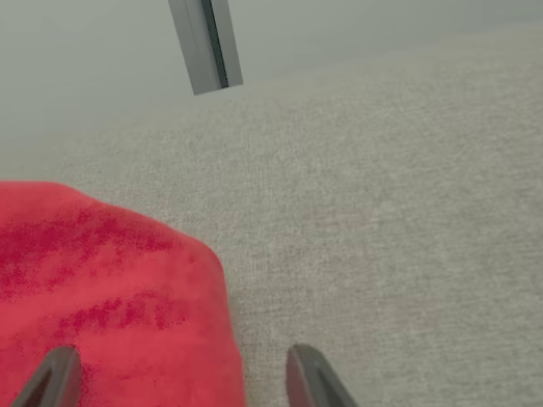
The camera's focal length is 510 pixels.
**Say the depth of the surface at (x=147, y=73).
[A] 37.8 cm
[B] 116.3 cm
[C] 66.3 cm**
C

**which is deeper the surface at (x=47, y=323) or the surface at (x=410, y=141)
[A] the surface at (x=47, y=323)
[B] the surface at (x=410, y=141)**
B

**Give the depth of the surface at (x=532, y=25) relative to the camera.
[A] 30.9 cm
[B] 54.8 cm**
A

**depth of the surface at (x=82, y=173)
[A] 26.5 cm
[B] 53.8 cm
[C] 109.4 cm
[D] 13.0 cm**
A

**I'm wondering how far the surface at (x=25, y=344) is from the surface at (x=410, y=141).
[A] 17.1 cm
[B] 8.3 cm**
A

